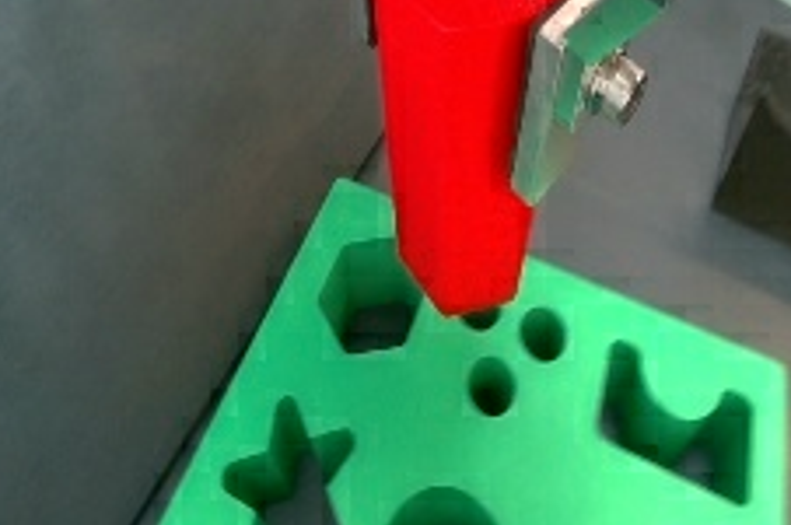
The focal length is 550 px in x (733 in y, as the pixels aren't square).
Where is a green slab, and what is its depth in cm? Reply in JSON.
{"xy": [617, 467], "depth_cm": 22.6}
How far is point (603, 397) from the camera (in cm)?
28.0
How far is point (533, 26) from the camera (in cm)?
11.4
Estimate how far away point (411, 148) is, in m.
0.15
